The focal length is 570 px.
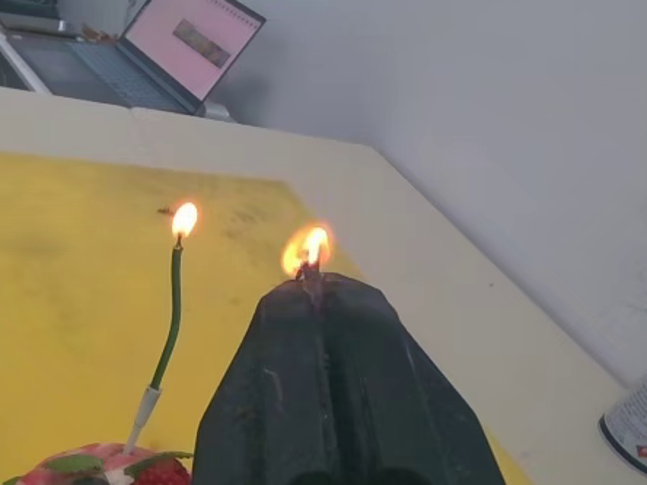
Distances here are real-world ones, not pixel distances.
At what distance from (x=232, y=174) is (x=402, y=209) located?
0.235 metres

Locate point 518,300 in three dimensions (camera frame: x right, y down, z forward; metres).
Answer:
(0.213, 0.065, 0.654)

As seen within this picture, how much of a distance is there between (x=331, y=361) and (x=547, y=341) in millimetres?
579

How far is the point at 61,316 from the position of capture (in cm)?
32.3

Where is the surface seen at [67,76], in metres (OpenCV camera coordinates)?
(-0.486, -0.315, 1.039)

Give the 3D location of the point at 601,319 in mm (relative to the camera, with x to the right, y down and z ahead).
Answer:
(288, 81, 625)

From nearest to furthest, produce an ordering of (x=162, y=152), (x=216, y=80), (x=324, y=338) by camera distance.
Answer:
(x=324, y=338)
(x=162, y=152)
(x=216, y=80)

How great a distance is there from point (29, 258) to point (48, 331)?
6.7 cm

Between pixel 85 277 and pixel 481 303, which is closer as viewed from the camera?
pixel 85 277

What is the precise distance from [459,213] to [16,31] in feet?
3.253

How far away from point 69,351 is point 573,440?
39.1 cm

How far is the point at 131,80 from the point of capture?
1153 millimetres

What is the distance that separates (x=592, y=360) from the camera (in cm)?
61.0

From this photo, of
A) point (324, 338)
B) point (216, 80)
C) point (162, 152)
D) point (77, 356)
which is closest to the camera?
point (324, 338)

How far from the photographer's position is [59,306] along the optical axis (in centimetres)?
32.9

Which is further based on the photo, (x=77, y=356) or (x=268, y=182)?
(x=268, y=182)

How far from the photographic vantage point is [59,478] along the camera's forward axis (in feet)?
0.571

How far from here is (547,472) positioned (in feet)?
1.395

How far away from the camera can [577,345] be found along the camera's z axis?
2.051 ft

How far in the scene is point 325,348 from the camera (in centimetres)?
7.7

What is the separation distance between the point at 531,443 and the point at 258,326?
16.80 inches

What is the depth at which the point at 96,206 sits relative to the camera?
0.432 metres
